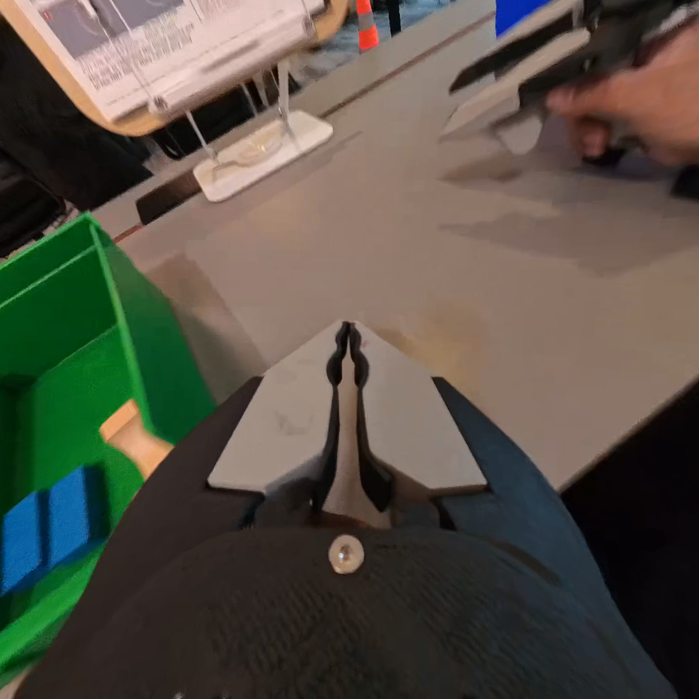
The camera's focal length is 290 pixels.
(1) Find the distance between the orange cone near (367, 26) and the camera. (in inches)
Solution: roughly 58.1 in
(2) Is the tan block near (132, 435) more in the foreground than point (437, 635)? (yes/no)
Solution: no
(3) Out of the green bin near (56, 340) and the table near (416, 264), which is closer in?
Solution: the table
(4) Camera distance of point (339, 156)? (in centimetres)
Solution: roughly 42.0 cm
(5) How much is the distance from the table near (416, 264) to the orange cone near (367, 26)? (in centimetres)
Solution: roughly 195.6 cm
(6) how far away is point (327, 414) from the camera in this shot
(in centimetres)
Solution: roughly 8.2 cm
